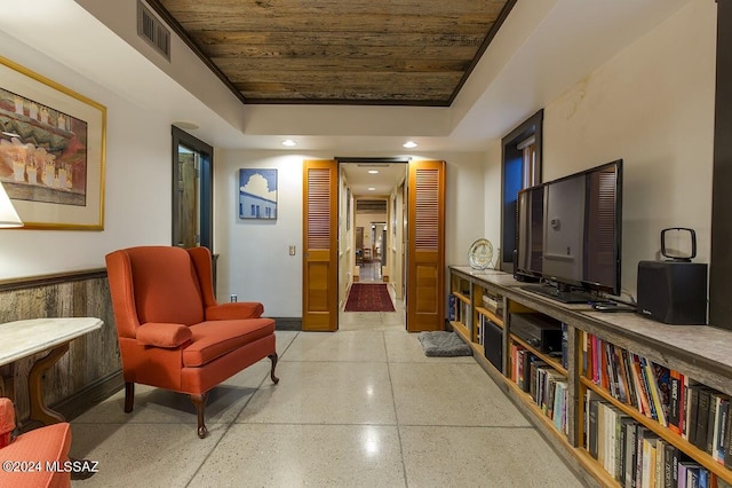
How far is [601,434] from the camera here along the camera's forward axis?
4.67 ft

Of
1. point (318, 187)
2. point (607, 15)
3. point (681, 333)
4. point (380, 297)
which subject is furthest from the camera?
point (380, 297)

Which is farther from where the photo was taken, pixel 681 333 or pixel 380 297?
pixel 380 297

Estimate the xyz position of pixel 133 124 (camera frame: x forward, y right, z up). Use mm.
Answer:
(2512, -1811, 930)

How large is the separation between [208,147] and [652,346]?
157 inches

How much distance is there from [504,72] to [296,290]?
2.99 m

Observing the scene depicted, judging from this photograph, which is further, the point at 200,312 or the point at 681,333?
the point at 200,312

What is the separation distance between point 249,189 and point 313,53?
1872mm

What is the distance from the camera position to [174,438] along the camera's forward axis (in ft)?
5.90

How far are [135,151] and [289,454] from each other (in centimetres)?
247

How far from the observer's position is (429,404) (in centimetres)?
216

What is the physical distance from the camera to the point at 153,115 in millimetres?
2725

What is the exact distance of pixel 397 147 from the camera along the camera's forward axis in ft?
12.0

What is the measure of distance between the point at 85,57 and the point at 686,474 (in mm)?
3334

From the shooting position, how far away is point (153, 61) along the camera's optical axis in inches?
76.5

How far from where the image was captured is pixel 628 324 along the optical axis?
4.20ft

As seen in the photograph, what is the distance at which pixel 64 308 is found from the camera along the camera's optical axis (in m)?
1.96

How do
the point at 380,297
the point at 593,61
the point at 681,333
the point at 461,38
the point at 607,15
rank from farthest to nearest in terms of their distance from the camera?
the point at 380,297 > the point at 461,38 > the point at 593,61 > the point at 607,15 > the point at 681,333

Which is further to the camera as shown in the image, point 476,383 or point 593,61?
point 476,383

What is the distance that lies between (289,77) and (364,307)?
3.51m

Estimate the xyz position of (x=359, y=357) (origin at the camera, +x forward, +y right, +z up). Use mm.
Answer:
(3002, -58, -1058)

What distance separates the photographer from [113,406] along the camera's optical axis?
213 cm

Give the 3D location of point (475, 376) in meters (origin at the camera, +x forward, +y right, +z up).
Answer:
(2.63, 0.89, -1.08)
